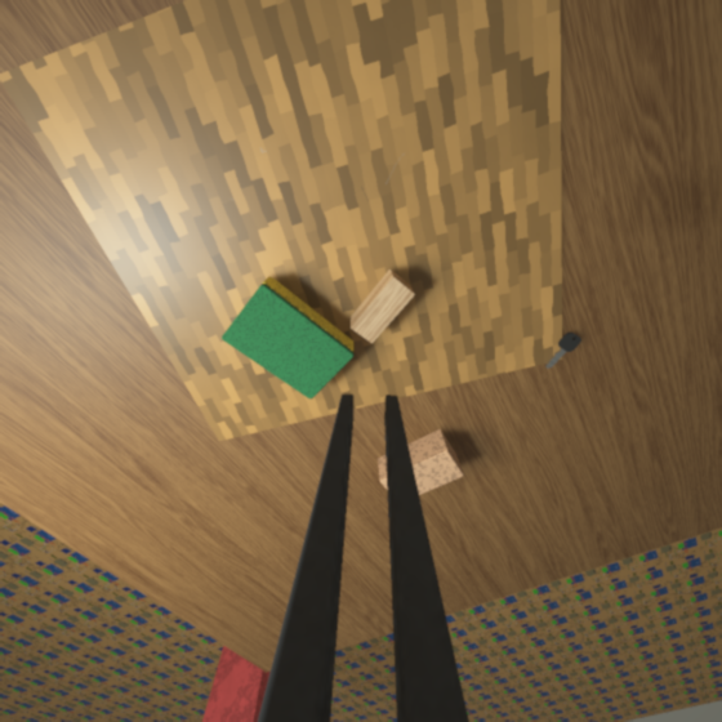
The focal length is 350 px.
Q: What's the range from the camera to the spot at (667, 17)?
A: 23.9 centimeters
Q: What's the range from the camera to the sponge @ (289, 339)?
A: 31.1 centimeters
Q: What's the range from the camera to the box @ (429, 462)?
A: 37.7 centimeters
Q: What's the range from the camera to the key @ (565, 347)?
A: 35.1 centimeters
